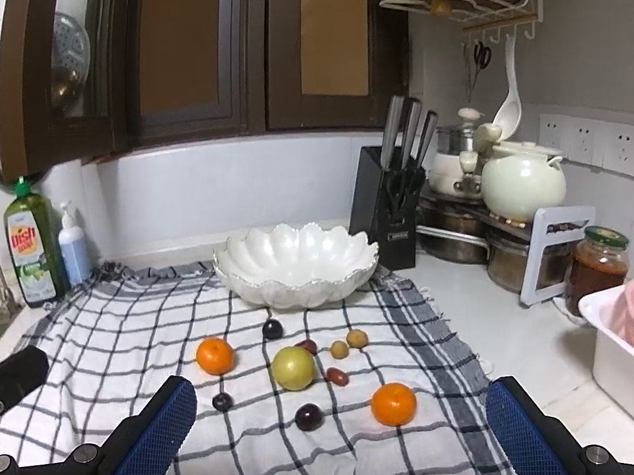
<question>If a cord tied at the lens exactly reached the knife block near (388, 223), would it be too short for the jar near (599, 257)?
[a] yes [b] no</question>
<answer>[b]</answer>
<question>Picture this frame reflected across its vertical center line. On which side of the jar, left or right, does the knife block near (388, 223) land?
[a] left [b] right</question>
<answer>[b]</answer>
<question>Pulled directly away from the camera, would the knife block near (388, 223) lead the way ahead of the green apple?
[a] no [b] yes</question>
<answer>[b]</answer>
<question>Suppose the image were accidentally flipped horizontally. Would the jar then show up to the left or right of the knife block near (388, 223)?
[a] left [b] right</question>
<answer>[a]</answer>
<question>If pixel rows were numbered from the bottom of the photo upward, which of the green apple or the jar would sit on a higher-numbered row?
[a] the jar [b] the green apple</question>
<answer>[a]</answer>
